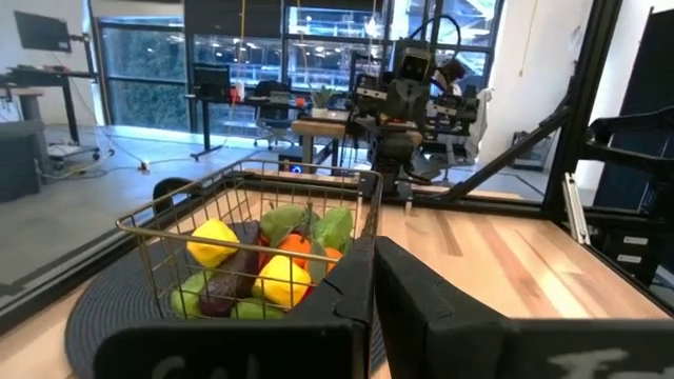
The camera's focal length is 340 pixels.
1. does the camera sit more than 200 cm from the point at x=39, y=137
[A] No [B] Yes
B
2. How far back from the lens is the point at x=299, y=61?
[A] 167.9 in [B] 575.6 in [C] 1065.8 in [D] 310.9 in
A
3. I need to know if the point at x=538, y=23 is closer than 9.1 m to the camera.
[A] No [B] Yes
B
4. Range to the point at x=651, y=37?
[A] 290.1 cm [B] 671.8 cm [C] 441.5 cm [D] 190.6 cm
A
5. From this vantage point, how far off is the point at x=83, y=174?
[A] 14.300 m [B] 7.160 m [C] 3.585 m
C
